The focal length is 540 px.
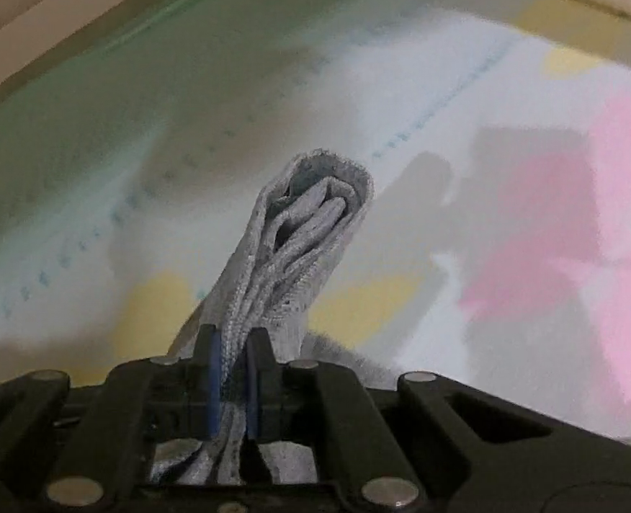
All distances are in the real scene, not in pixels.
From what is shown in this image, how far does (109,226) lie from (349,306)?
25.2 centimetres

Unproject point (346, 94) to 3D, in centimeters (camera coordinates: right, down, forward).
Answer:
(3.5, -16.6, 54.4)

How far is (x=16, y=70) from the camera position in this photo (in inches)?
27.19

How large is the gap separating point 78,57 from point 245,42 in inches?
11.94

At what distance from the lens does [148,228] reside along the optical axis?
477mm

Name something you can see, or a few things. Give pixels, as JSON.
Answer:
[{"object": "pants", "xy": [293, 238]}]

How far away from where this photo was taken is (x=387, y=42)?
59.7 centimetres

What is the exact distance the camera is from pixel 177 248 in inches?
17.82

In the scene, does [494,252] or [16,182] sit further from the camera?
[16,182]

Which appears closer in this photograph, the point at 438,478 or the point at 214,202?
the point at 438,478

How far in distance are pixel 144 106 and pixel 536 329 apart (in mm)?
502

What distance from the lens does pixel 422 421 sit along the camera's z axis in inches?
3.20

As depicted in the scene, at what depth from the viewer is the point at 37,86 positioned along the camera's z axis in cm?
73.7

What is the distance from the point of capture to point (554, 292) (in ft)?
1.158

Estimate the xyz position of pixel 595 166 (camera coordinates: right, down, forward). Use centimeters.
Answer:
(24.0, -7.0, 41.5)

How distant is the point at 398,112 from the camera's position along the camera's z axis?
0.511 metres

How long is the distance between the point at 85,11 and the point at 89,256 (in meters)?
0.454

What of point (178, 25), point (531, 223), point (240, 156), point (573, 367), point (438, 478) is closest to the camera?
point (438, 478)
